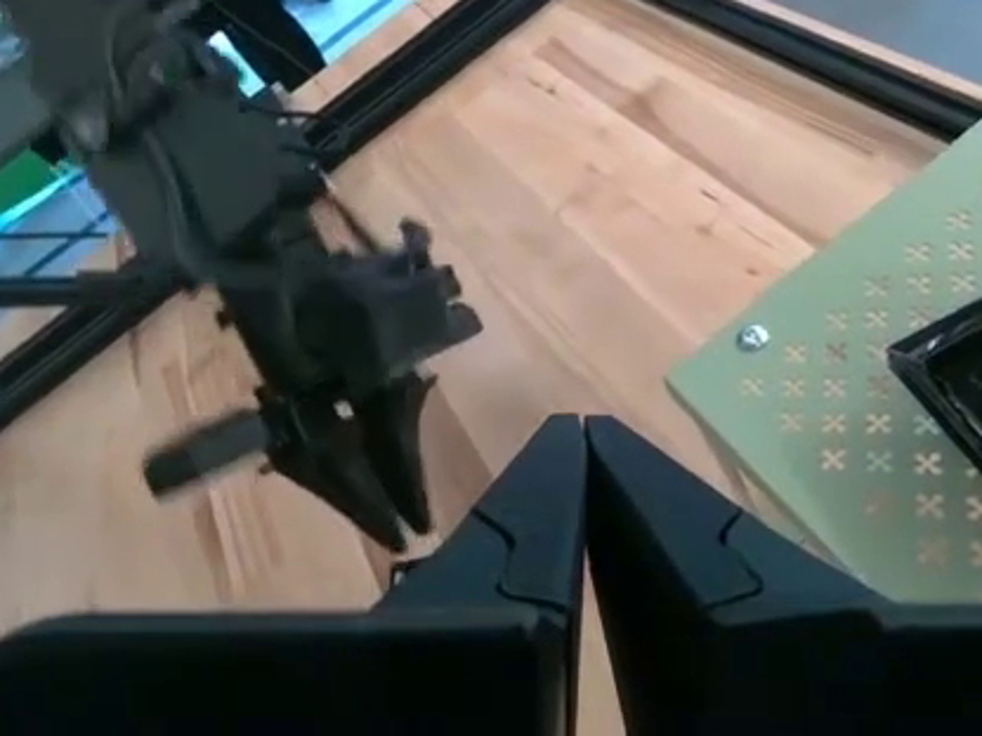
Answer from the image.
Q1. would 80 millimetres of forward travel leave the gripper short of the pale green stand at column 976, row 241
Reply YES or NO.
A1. YES

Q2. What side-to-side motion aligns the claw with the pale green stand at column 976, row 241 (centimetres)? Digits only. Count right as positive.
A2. 12

